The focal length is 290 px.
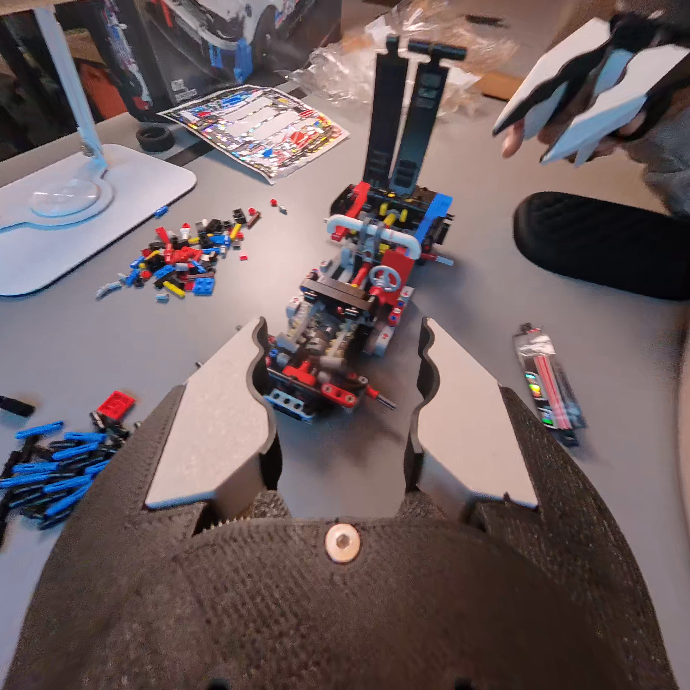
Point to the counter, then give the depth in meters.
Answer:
(112, 347), 0.227 meters

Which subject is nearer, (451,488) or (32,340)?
(451,488)

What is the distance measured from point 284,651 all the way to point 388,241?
0.719 feet

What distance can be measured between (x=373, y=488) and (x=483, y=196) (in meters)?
0.36

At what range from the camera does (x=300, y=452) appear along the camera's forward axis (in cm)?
19.3

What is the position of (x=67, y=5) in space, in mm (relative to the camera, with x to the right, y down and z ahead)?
(-741, -906, 772)

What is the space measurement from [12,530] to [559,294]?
1.440 feet

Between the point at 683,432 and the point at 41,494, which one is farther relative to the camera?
the point at 683,432

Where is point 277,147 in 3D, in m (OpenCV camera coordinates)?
(-0.089, -0.261, 0.383)

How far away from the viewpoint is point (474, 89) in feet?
1.66

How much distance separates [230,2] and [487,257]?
48.6cm

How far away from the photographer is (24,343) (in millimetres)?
224

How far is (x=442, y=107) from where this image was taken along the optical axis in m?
0.46

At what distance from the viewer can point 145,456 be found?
0.224 feet

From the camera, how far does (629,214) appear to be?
0.32m

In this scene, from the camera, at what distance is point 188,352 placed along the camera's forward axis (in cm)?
22.8

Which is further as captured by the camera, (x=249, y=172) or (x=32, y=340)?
(x=249, y=172)

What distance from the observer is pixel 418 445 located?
0.07m

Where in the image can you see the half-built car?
[367,284]
